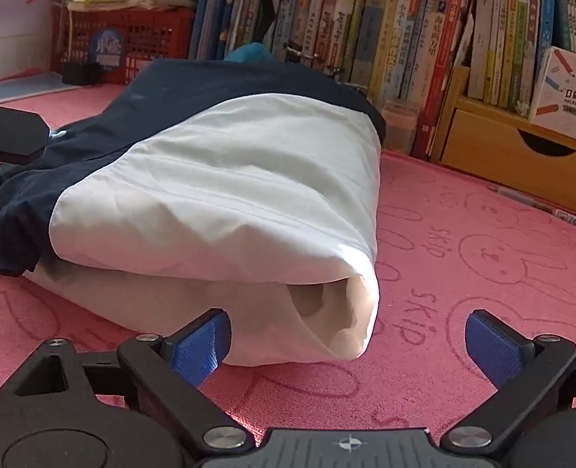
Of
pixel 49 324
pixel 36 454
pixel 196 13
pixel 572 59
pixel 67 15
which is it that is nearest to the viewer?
pixel 36 454

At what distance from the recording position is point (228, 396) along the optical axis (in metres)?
0.167

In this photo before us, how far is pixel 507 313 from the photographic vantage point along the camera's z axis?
0.238 metres

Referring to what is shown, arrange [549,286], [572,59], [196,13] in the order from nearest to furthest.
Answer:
1. [549,286]
2. [572,59]
3. [196,13]

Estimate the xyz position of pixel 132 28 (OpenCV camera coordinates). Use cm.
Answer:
(-25.7, -31.7, 57.5)

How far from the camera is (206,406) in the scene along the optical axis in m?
0.068

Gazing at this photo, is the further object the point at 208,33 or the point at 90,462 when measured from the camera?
the point at 208,33

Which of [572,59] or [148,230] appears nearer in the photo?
[148,230]

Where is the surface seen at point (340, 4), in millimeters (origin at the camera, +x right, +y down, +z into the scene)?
(60, -296, 480)

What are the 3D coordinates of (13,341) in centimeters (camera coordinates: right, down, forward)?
(-13.3, 5.2, 16.4)

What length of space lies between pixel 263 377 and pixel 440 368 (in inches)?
3.47

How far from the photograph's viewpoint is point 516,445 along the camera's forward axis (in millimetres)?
50

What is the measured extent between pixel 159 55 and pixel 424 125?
39.8 cm

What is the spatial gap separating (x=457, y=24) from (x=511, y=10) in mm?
98

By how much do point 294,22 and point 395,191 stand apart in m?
0.289

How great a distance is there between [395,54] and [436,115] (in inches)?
3.95

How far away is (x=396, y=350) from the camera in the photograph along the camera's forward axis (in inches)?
8.00

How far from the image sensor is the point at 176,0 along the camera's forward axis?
48.9 centimetres

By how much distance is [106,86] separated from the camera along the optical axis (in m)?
0.612

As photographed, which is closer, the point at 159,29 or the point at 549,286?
the point at 549,286

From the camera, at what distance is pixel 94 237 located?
0.443 feet

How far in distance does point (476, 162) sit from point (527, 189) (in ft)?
0.227

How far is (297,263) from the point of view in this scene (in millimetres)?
126
